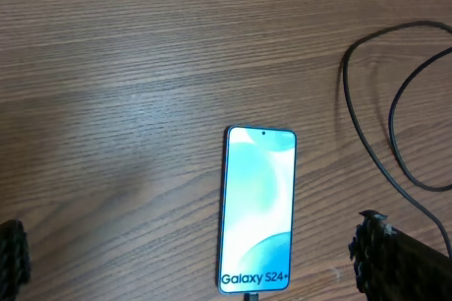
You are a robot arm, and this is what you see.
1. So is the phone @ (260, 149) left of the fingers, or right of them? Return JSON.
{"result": "right"}
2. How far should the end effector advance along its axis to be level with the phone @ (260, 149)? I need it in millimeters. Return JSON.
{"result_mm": 197}
